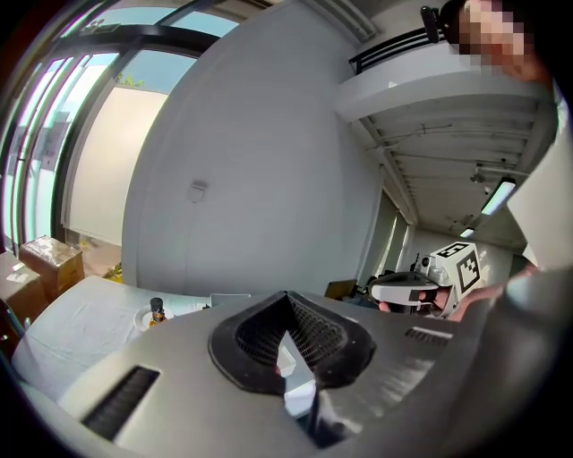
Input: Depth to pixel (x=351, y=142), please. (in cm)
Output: 119.1
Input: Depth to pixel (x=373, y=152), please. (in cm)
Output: 139.5
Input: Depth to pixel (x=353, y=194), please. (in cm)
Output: 131.4
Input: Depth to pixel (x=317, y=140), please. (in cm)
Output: 95.6
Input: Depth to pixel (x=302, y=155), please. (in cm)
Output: 90.6
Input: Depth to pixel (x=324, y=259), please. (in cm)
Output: 121.8
